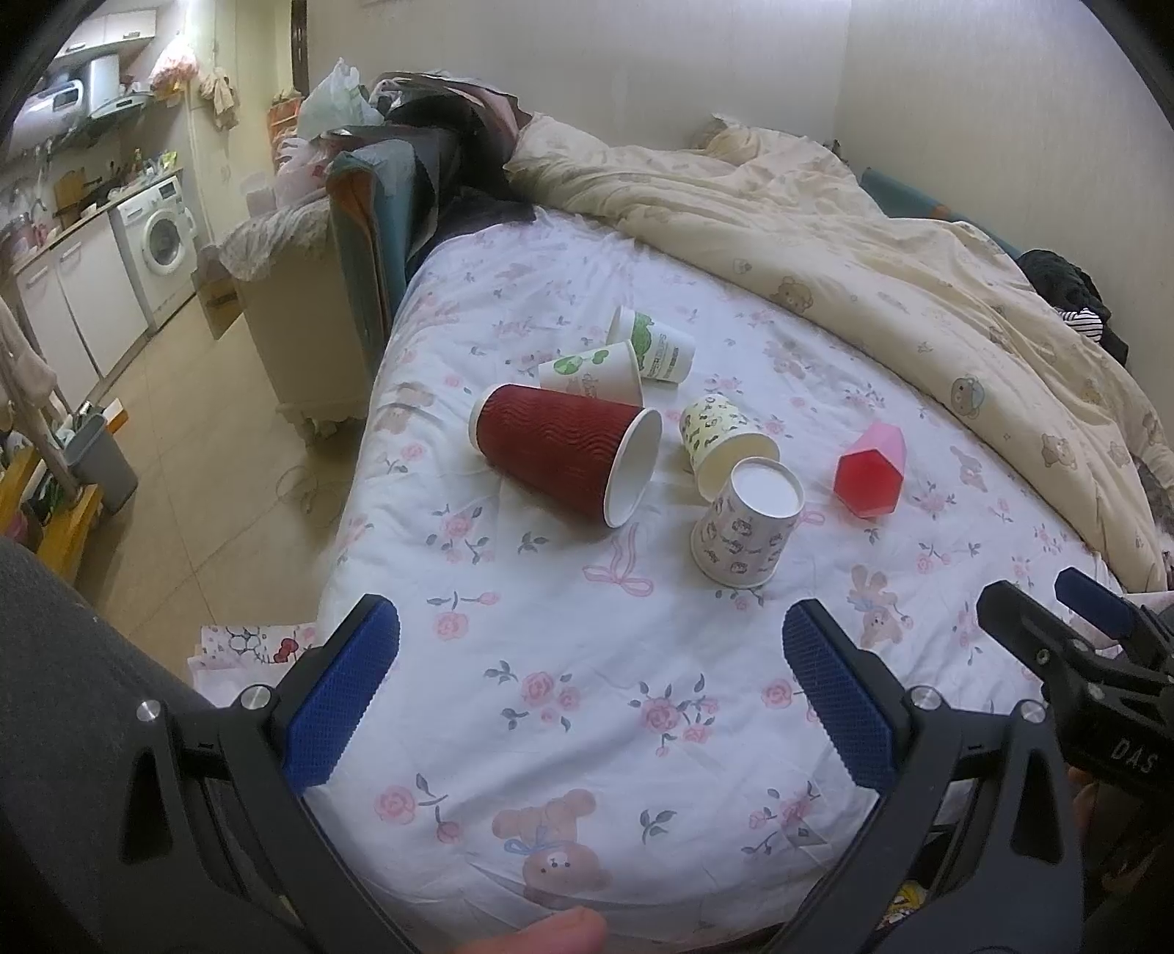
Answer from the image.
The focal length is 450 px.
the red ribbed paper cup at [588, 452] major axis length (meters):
0.140
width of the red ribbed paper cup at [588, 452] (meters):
0.071
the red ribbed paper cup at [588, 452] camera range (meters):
0.283
